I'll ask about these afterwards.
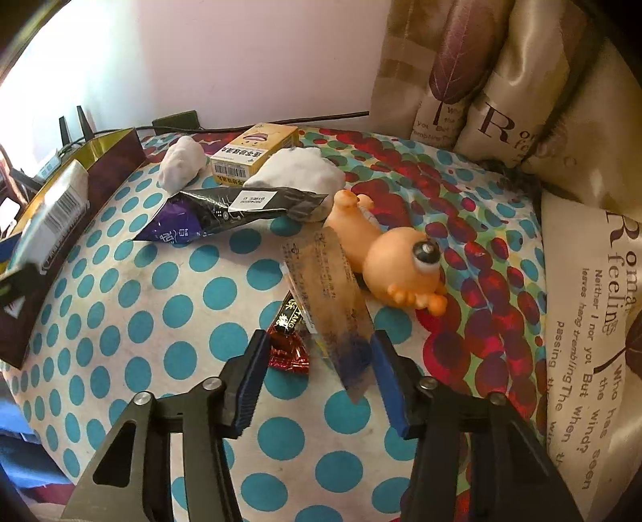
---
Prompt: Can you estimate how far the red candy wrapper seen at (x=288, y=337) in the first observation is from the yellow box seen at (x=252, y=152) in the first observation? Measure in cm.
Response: 16.2 cm.

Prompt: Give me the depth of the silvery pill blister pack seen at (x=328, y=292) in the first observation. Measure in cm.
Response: 9.7 cm.

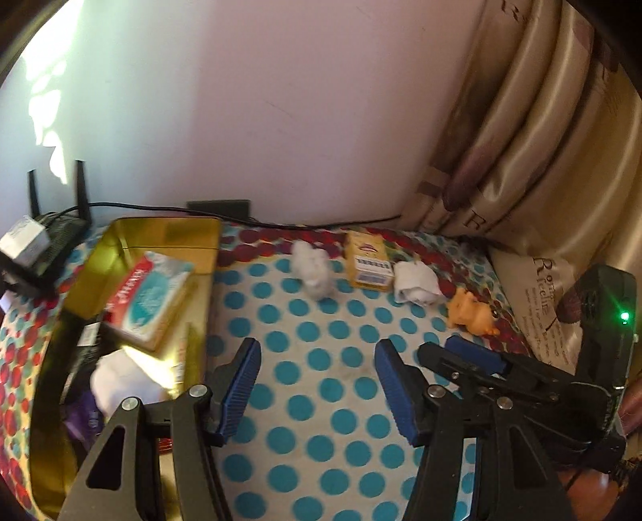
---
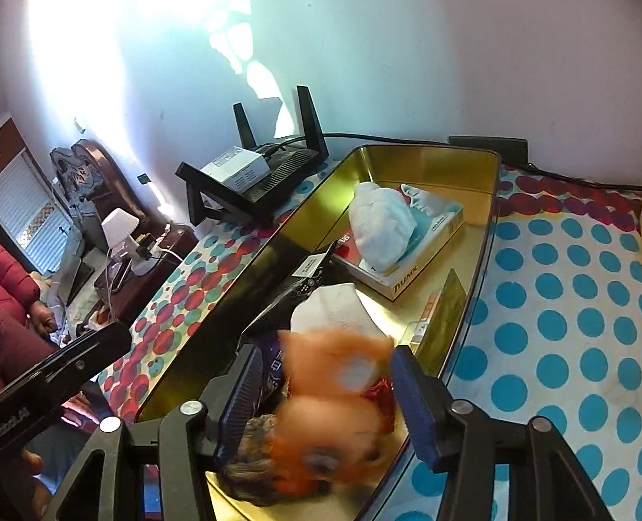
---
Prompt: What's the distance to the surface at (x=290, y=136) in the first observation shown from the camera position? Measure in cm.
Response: 21.6 cm.

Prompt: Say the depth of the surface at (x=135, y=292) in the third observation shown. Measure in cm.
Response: 77.6 cm.

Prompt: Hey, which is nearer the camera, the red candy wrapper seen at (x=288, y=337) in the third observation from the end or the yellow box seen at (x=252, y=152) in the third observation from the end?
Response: The red candy wrapper.

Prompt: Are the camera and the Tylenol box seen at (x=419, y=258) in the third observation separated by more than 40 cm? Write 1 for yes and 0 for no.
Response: 0

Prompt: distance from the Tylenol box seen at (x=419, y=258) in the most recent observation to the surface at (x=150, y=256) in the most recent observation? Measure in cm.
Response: 86.7 cm.

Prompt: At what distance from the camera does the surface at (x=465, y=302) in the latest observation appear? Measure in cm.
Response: 13.1 cm.

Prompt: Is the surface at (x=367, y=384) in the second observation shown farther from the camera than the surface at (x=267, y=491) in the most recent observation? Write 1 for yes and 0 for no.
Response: 1

